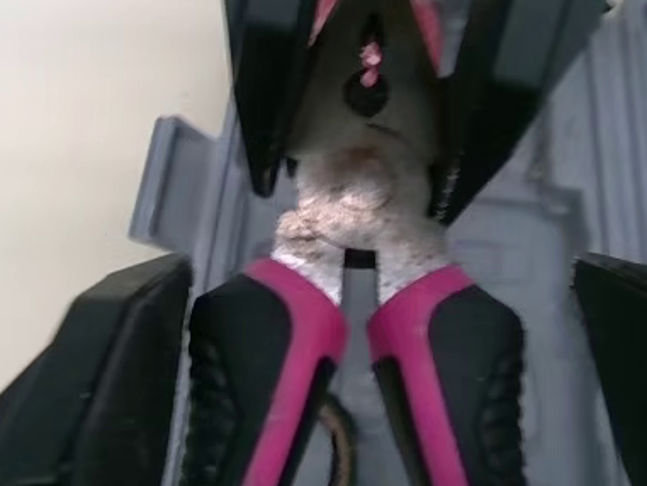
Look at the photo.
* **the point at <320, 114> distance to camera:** 107 millimeters
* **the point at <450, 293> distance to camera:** 89 millimeters
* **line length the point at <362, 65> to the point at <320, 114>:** 11 millimeters
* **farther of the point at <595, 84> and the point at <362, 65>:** the point at <595, 84>
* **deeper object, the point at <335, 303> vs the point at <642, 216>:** the point at <642, 216>
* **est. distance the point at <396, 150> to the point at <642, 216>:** 123 millimeters
